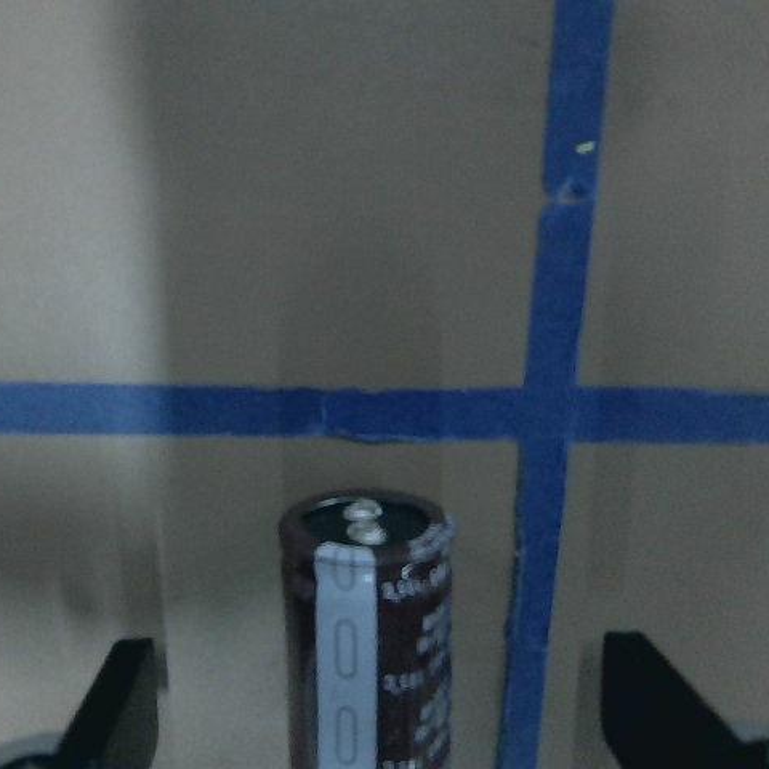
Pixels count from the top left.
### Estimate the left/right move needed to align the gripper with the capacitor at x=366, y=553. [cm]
0.3 left

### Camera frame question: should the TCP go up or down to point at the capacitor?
up

